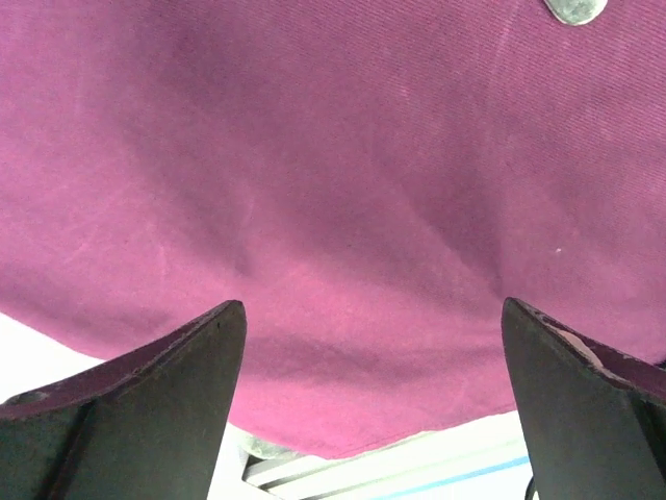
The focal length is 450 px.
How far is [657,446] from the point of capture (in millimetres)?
61

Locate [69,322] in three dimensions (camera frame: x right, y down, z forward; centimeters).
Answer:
(-11.4, 3.1, 20.6)

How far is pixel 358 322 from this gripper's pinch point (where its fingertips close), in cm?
2.7

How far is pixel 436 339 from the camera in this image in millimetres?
171

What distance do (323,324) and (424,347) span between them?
1.62 inches

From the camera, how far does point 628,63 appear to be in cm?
9.5

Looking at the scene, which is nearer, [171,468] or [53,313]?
[171,468]

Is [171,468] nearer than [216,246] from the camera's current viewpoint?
Yes

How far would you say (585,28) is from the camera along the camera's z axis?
0.093 m

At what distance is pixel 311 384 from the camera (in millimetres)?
204

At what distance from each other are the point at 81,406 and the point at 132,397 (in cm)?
1.3

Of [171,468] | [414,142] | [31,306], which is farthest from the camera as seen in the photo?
[31,306]

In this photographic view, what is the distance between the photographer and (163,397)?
95 millimetres

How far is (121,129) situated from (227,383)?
8.0 centimetres

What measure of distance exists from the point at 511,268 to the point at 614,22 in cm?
7.5

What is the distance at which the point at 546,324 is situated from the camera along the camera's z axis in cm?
10.9

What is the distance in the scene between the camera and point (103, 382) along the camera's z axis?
85 millimetres

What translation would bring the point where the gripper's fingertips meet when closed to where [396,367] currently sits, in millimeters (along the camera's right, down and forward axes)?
(14, 30, 37)

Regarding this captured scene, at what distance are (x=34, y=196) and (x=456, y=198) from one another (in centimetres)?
14.2

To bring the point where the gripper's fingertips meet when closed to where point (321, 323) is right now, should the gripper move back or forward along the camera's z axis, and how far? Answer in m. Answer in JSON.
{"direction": "forward", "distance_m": 0.030}

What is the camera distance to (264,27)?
10.9 cm

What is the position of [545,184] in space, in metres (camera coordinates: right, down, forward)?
(0.059, -0.018, 0.119)

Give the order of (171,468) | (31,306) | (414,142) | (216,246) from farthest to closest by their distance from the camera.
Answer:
(31,306), (216,246), (414,142), (171,468)

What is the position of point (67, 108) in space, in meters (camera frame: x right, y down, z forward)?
(-0.076, -0.040, 0.136)

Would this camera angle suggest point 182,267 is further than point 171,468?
Yes

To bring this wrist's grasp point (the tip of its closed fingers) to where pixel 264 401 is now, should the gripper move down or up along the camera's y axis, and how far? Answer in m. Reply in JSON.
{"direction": "down", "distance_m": 0.056}

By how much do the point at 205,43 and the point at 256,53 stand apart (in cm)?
1.3
